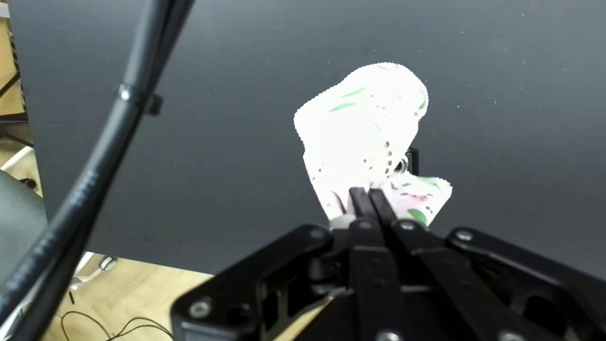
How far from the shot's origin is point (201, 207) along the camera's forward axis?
0.615 meters

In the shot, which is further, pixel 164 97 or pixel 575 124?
pixel 164 97

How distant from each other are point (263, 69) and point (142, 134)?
0.248m

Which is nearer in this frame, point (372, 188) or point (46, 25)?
point (372, 188)

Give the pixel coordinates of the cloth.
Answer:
[362,123]

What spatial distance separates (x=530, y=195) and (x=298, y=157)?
0.337m

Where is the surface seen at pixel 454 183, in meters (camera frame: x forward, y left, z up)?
(0.508, -0.219, -0.016)

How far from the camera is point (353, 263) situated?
0.098 meters

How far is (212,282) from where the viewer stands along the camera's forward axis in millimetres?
95

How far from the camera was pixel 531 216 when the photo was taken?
1.633 ft

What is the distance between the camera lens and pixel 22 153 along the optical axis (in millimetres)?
1553

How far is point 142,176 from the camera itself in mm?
625

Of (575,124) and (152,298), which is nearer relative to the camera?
(575,124)

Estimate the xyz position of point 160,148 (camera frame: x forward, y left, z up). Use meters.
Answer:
(0.600, 0.250, 0.042)

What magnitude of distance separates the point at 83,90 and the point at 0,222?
33.62 inches

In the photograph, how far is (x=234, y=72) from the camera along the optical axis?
1.749 feet

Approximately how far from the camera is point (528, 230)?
50.4 cm

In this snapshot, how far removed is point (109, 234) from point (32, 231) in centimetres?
67.3
